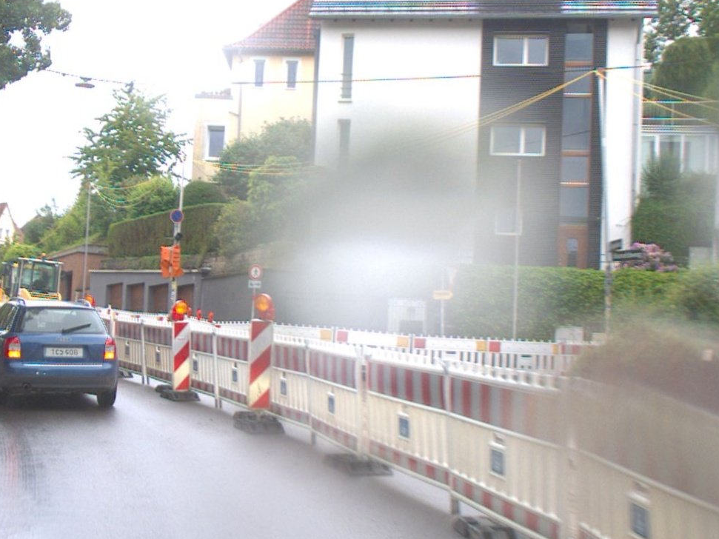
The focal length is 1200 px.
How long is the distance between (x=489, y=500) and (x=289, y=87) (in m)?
50.1

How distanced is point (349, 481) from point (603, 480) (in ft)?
13.4

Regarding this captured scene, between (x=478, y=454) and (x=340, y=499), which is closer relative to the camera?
(x=478, y=454)

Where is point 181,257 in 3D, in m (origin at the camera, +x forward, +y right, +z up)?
(38.25, -5.73, 0.39)

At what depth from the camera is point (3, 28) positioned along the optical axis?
17.7 m

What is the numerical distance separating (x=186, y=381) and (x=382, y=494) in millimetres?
9145

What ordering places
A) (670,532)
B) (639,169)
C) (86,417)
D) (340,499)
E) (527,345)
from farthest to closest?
(639,169) > (527,345) > (86,417) > (340,499) > (670,532)

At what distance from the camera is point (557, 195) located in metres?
38.7

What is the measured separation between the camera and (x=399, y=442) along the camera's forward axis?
33.8 ft

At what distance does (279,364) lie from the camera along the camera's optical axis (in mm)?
14520

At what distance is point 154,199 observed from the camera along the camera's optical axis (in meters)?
51.5

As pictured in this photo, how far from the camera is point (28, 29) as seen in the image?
1780 centimetres

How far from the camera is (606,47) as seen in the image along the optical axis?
128 feet

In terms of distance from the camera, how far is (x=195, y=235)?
42.3 meters

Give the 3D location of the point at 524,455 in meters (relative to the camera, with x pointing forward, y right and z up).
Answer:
(7.62, 1.04, -1.12)

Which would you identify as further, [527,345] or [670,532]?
[527,345]

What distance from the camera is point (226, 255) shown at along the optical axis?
39.3 m

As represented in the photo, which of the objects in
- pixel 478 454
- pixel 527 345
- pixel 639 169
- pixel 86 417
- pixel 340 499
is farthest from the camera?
pixel 639 169

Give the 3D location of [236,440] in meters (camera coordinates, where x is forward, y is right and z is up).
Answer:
(12.94, -1.35, -1.78)

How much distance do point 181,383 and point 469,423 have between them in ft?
33.5

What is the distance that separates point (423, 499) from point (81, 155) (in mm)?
69576

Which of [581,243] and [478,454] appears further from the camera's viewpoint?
[581,243]

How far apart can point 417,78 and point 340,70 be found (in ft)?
8.46
